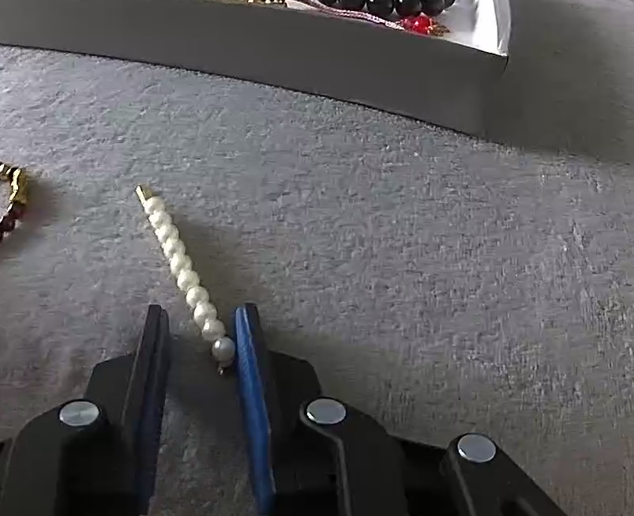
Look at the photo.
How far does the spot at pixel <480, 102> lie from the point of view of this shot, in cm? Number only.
16.4
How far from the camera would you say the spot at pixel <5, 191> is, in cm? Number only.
14.3
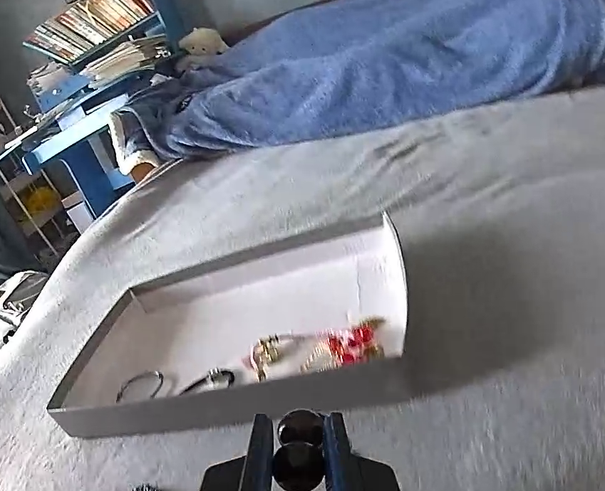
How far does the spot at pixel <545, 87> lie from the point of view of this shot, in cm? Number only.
74.6
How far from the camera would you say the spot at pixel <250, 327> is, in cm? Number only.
36.6
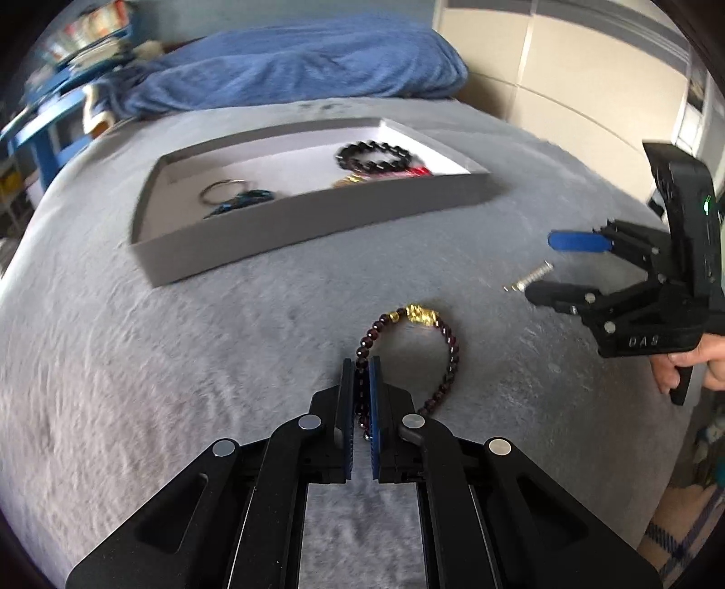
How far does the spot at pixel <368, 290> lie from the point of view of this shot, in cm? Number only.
15.6
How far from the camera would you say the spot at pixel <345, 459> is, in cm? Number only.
6.8
